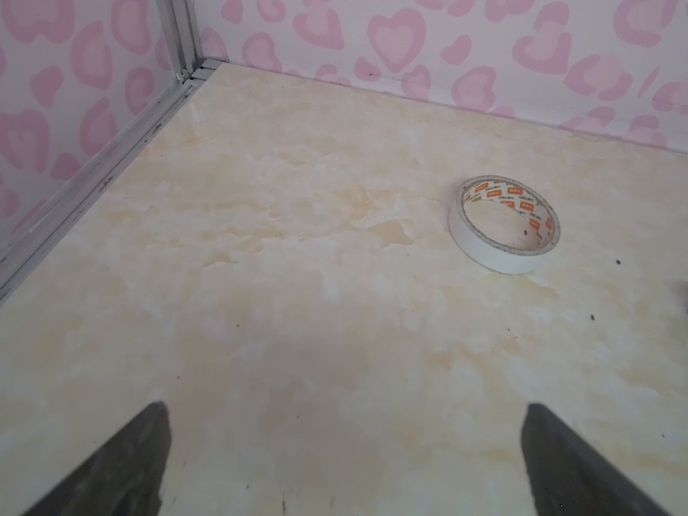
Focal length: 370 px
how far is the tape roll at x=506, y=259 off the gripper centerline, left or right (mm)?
138 mm to the right
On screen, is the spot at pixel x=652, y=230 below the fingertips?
no
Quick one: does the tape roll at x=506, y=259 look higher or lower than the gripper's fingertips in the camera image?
higher
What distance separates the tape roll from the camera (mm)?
301 mm
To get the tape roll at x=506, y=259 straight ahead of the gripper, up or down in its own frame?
down
